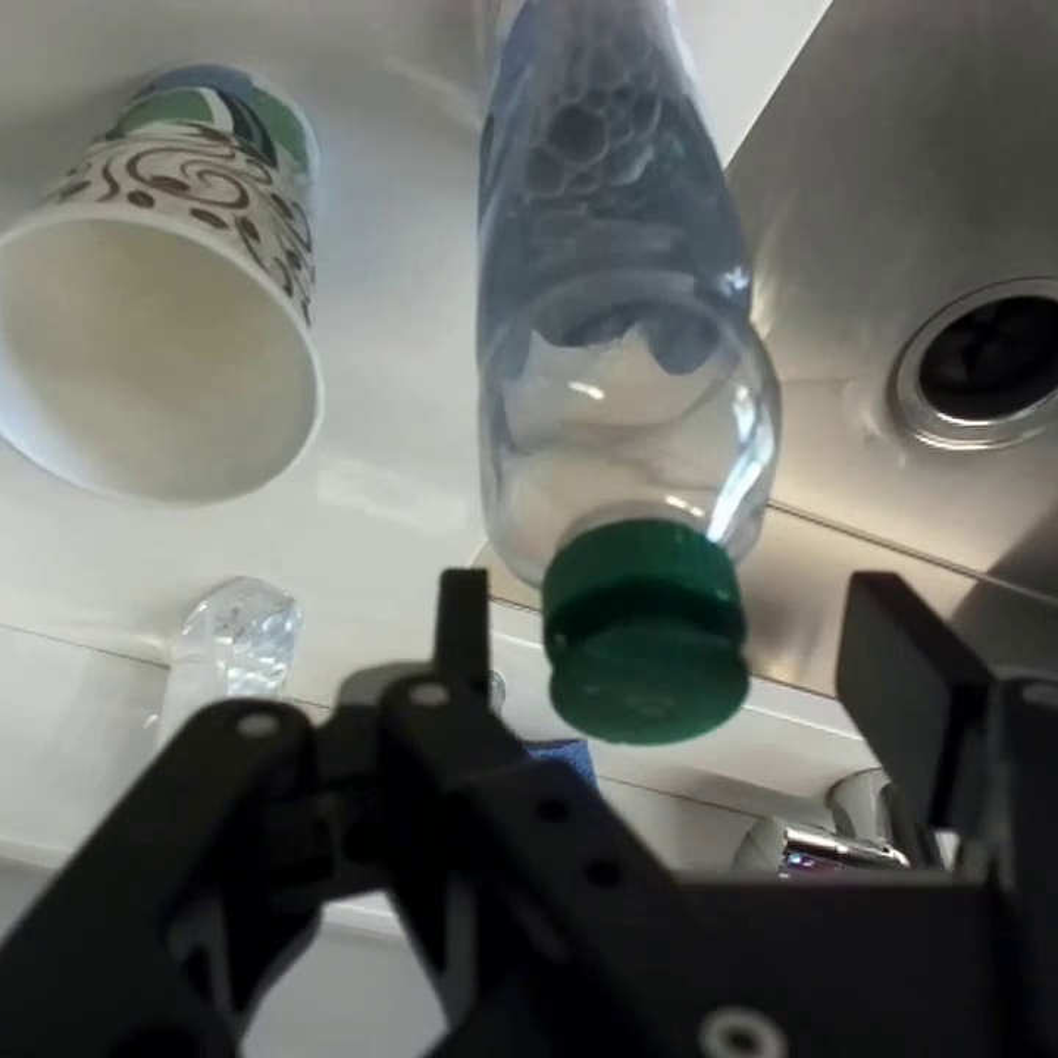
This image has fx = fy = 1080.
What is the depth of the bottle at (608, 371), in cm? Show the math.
Real size ≈ 5.0 cm
Edge pixels: (479, 371), (772, 371)
Size in the image = 772 − 479 = 293 px
Depth = focal length × real size ÷ size in the image = 1080 × 5.0 ÷ 293 = 18.4 cm
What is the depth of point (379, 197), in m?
0.341
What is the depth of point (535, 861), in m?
0.090
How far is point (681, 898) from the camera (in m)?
0.087
